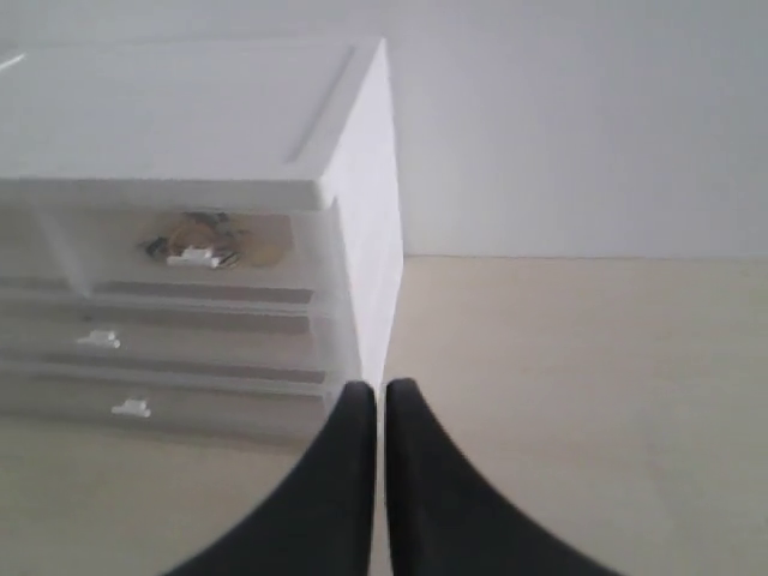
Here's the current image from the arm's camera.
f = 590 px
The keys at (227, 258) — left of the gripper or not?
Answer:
Yes.
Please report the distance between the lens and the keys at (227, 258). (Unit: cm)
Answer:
37.7
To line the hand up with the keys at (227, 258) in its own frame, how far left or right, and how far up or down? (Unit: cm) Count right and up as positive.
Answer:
[-9.5, -5.6]
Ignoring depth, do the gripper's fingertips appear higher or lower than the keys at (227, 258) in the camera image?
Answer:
Lower.
